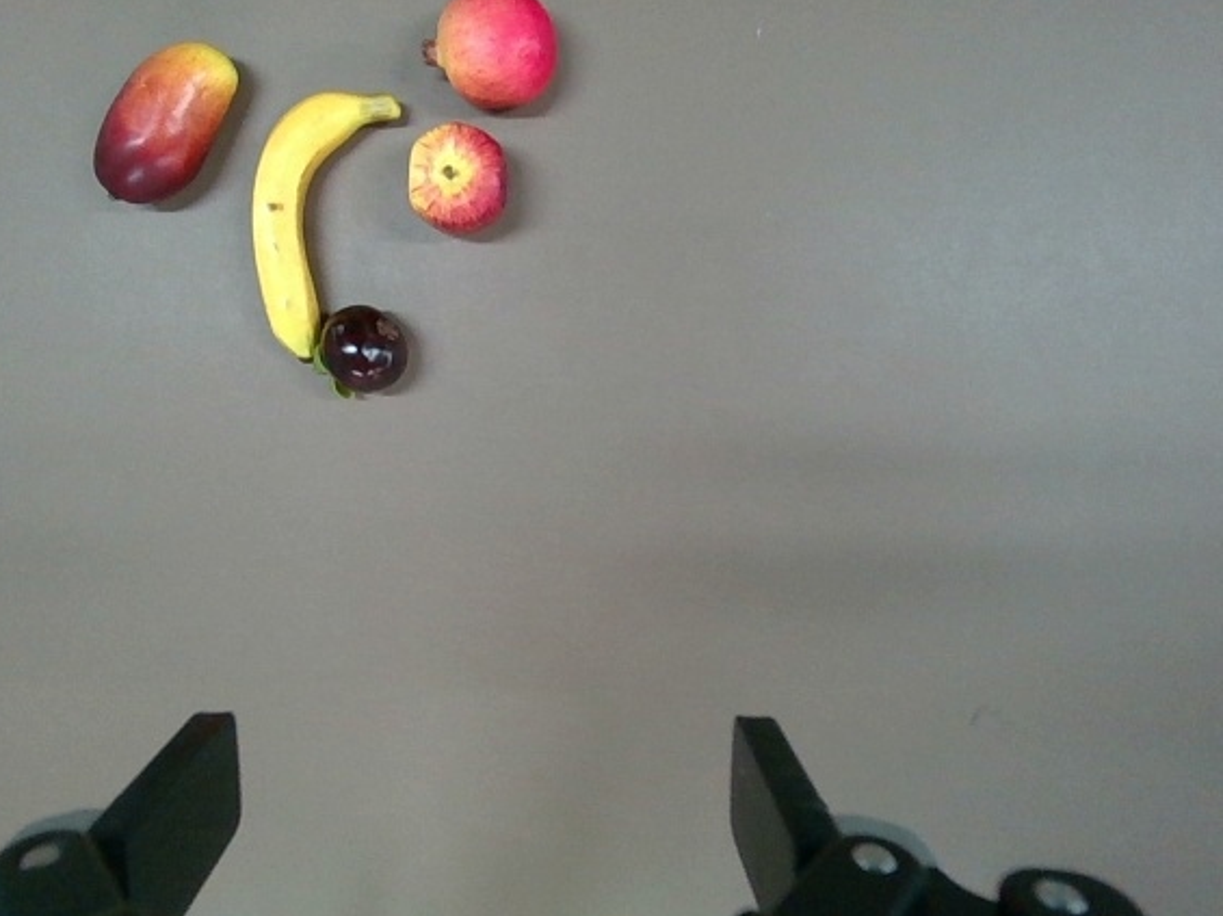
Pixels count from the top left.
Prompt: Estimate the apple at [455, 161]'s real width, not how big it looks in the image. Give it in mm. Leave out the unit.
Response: 63

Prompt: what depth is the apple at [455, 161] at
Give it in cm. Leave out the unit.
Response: 53.5

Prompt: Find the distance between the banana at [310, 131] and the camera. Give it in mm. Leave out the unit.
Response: 563

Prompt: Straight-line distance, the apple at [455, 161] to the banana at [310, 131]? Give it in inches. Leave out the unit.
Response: 4.3

